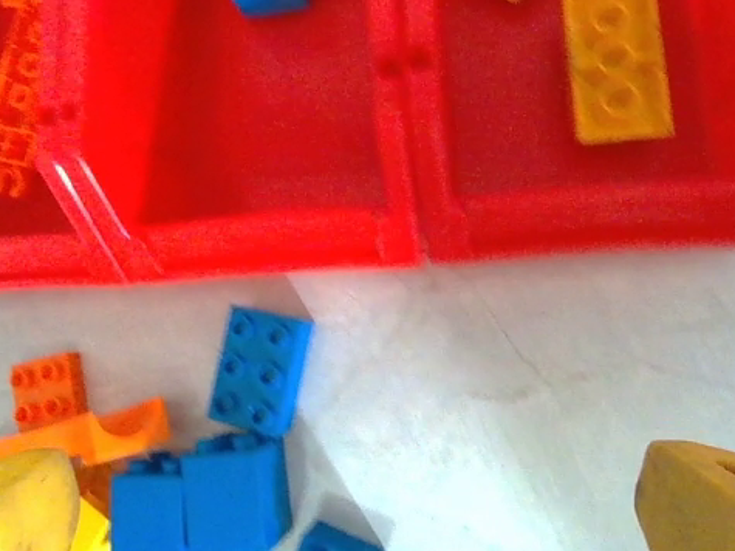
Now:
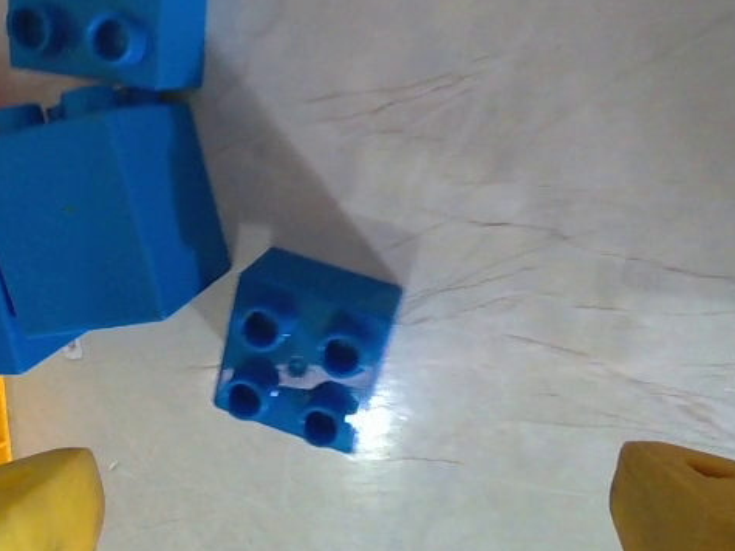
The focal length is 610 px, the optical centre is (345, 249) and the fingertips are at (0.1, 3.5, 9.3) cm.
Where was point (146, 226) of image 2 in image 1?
[264, 508]
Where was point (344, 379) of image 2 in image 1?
out of view
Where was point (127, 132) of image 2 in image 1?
[261, 460]
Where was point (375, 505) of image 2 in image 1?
out of view
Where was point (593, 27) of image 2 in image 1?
[479, 426]
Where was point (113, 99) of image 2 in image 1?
[255, 442]
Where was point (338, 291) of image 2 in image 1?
[351, 548]
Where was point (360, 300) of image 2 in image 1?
out of view
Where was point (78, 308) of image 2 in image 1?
[223, 545]
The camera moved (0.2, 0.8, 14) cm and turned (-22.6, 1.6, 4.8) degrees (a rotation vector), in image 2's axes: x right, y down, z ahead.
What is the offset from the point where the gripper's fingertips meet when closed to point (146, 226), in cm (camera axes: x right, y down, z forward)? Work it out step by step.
Same point in image 1: (264, 508)
Lens distortion: small
With the camera's turn undone = (264, 508) rotated by (22.6, -1.6, -4.8) degrees = (264, 260)
Shift in x = 264 - 146 = 118 px
Pixels from centre = 264 - 345 = -81 px
Depth = (focal length · move right - pixels from centre · move ahead) / shift = (610 · 0.2 - (-81) · 14) / 118 = (122 - (-1134)) / 118 = 1256 / 118 = 10.6 cm
Right of the camera = (x - centre x) · depth / focal length = (146 - 345) · 10.6 / 610 = -3.5 cm
Down from the camera = (y - centre y) · depth / focal length = (226 - 249) · 10.6 / 610 = -0.4 cm
From the fingertips = (right, down, depth) - fingertips = (-3.5, -0.4, 10.6) - (0.1, 3.5, 9.3) = (-3.6, -3.9, 1.3) cm
If I closed now, would that point be between the fingertips? no
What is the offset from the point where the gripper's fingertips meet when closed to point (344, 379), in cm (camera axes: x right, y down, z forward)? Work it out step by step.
Same point in image 1: out of view, so can't triangulate
Depth by eye ≈ 11.9 cm
Right of the camera = (x - centre x) · depth / focal length = (344 - 345) · 11.9 / 610 = 0.0 cm
Down from the camera = (y - centre y) · depth / focal length = (379 - 249) · 11.9 / 610 = 2.5 cm
From the fingertips = (right, down, depth) - fingertips = (0.0, 2.5, 11.9) - (0.1, 3.5, 9.3) = (-0.1, -1.0, 2.6) cm
If I closed now, would that point be between the fingertips? no
